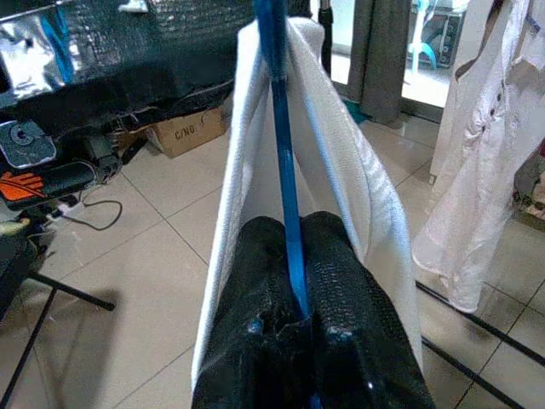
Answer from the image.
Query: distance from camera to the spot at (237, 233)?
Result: It's roughly 8 cm from the lens.
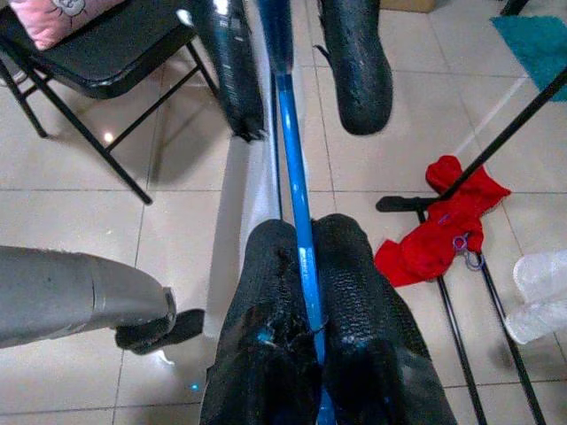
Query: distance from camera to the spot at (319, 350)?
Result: It's roughly 7 cm from the lens.
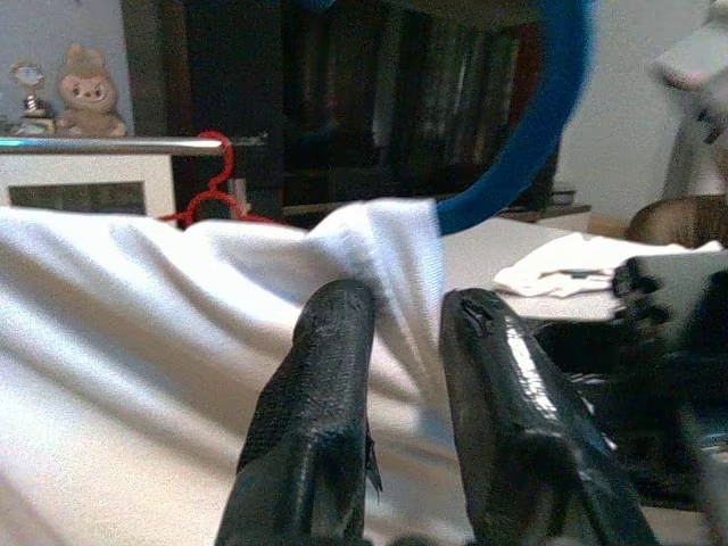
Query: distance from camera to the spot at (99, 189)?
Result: It's roughly 87 cm from the lens.
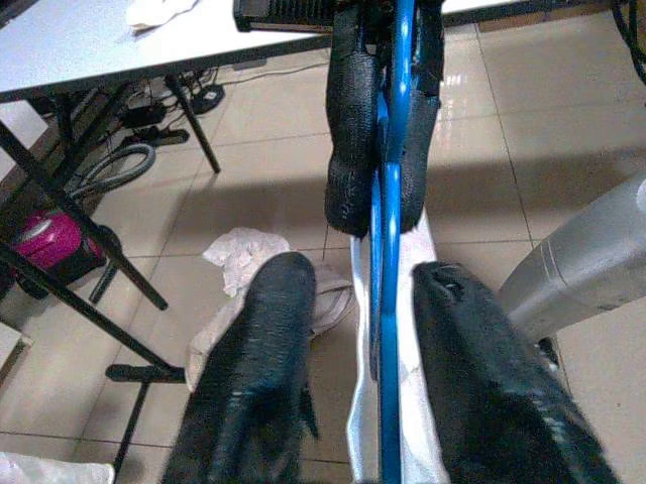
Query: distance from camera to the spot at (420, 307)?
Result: It's roughly 9 cm from the lens.
